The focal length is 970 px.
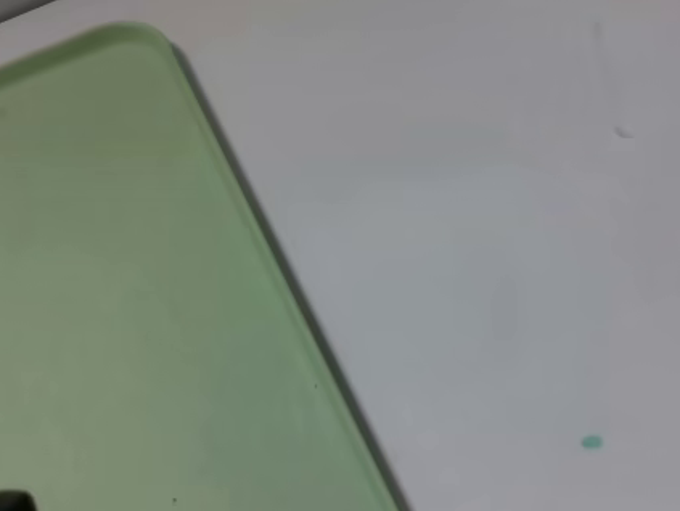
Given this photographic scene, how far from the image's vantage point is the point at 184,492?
432mm

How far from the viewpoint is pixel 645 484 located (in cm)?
40.0

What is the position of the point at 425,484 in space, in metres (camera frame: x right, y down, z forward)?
(0.037, 0.099, 0.417)

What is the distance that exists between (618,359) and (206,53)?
0.970ft

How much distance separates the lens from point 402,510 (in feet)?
1.350

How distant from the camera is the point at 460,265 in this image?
472 mm

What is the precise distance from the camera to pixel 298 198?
510 millimetres

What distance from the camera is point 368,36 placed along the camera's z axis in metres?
0.562

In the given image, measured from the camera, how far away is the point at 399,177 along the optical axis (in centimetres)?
50.6

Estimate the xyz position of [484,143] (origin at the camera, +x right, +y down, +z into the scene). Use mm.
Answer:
(75, -58, 508)

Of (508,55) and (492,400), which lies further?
(508,55)

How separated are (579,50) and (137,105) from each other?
0.804ft

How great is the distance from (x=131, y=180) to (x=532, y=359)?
0.236 m

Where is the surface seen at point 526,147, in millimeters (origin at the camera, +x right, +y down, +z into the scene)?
(96, -56, 502)

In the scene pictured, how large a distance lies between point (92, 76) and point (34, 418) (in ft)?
0.689

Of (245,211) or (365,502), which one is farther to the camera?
(245,211)

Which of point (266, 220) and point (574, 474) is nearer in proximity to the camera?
point (574, 474)

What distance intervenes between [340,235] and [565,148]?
4.87 inches

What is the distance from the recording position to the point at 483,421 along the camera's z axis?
42.8 centimetres

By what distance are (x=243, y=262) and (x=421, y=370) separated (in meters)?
0.109

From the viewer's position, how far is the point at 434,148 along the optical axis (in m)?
0.512
